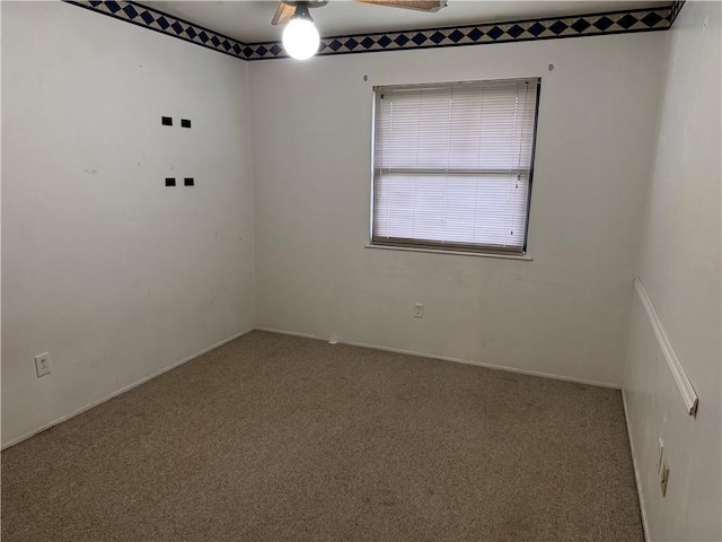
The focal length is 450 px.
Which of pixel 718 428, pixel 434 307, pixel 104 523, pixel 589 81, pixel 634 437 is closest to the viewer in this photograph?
pixel 718 428

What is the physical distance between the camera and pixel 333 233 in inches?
145

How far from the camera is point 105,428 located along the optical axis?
253cm

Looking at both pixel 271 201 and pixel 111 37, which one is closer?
pixel 111 37

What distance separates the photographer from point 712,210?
1.34m

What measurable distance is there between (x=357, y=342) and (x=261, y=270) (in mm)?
1069

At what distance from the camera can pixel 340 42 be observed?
3.38 m

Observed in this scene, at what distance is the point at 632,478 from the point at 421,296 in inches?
69.8

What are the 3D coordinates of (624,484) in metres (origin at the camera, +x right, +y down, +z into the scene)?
(1.22, 0.99, 2.11)

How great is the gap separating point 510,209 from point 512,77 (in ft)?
2.84

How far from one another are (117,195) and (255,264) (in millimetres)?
1440

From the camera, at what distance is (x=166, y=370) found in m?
3.25

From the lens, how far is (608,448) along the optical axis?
7.85 ft

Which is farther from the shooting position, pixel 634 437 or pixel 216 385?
pixel 216 385

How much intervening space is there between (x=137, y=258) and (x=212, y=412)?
3.65 ft

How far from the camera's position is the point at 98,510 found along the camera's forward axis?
191cm

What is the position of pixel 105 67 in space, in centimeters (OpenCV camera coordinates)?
(-147, -117, 262)

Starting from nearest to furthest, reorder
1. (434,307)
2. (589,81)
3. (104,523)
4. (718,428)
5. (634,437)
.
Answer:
1. (718,428)
2. (104,523)
3. (634,437)
4. (589,81)
5. (434,307)

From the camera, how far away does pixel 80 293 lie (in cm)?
261

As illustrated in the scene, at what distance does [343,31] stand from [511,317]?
238 cm

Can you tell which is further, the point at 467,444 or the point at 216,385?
the point at 216,385

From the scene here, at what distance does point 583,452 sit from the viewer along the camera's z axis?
2363 millimetres

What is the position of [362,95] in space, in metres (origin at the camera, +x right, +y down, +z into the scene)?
(0.01, -1.31, 3.39)
